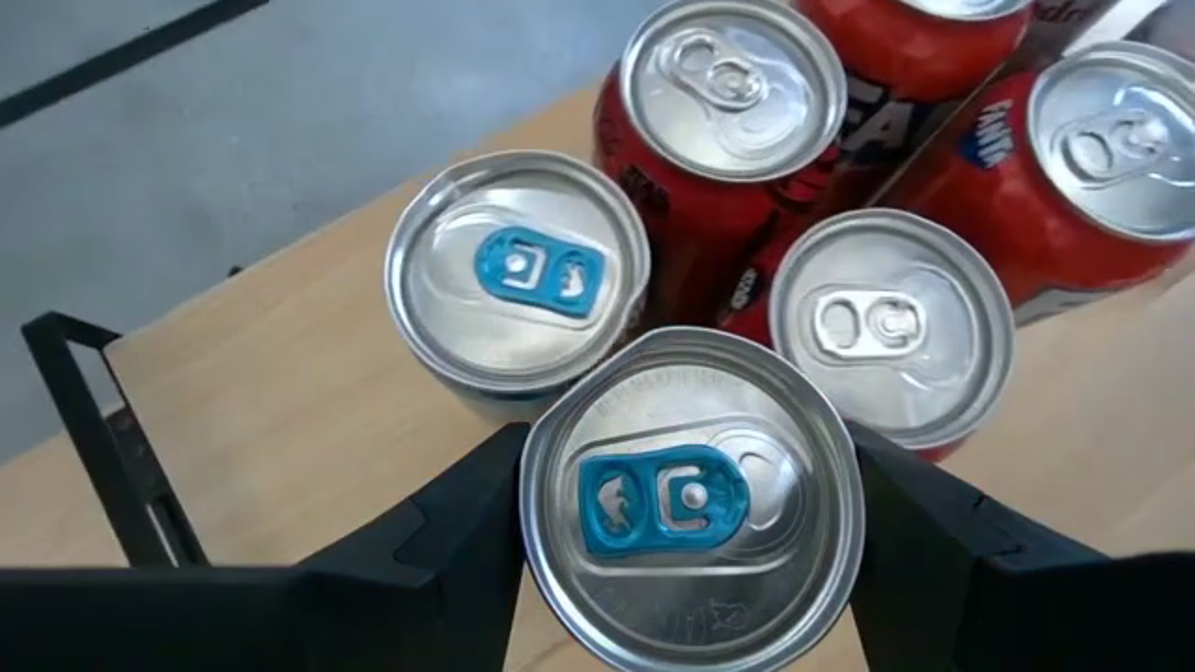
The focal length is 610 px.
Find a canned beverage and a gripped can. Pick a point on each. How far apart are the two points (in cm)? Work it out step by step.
Canned beverage: at (1055, 174), depth ≈ 14.5 cm
Gripped can: at (691, 486), depth ≈ 8.5 cm
Gap in the image plane ≈ 11.5 cm
Depth gap = 14.5 − 8.5 = 6.0 cm
Straight-line distance = √(gap in the image plane² + depth gap²) = √(11.5² + 6.0²) = 13.0 cm
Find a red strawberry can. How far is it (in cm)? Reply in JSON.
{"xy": [878, 307], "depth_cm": 13.4}
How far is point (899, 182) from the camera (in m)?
0.205
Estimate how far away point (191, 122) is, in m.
1.290
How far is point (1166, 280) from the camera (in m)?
0.434
